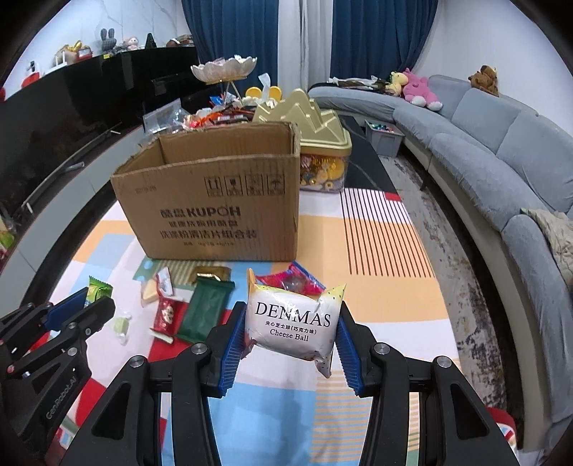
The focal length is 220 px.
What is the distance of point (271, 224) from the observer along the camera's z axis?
244mm

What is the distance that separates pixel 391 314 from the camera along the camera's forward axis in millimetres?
244

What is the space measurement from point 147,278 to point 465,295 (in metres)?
1.013

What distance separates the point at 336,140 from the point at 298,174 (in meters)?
0.196

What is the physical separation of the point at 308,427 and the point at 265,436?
42 mm

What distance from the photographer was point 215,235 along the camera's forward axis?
0.846 feet

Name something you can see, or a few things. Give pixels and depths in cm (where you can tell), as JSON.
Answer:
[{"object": "grey sofa", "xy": [501, 151]}, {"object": "red-white packet", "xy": [166, 312], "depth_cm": 22.6}, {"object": "gold-lidded candy tub", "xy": [322, 157], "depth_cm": 37.0}, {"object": "dark green bar", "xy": [207, 308], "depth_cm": 24.1}]

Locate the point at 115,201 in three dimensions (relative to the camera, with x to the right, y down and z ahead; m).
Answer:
(-1.256, -0.327, 1.198)

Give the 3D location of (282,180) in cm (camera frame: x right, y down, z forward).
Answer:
(-0.7, -6.3, 20.3)

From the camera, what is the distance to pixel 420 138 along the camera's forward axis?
1.052 metres

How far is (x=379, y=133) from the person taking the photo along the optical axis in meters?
1.370

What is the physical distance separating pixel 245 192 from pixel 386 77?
2.735 m

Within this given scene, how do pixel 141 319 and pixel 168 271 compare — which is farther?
pixel 168 271

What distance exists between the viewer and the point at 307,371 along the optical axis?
20.2 centimetres

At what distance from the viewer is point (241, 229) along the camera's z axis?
250 millimetres

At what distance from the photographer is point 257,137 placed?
30.3 cm

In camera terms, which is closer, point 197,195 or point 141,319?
point 197,195

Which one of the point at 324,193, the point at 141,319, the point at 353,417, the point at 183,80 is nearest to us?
the point at 353,417
